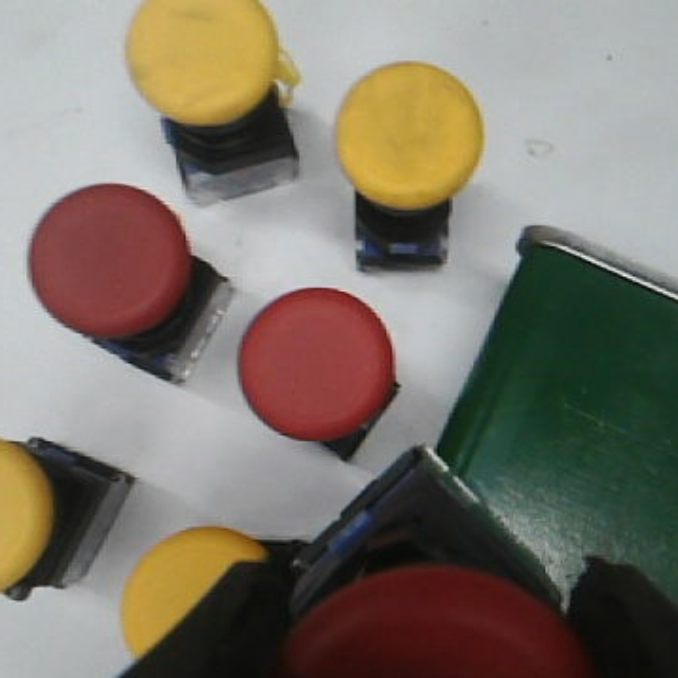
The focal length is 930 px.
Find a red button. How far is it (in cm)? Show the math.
Position in the image: (110, 260)
Opposite edges: (29, 261), (190, 261)
Size in pixels = 190 − 29 = 161 px
True size ≈ 3.8 cm
Depth = focal length × true size ÷ size in pixels = 930 × 3.8 ÷ 161 = 22.0 cm
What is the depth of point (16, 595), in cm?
25.1
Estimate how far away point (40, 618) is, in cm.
28.9
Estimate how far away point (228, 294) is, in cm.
29.7
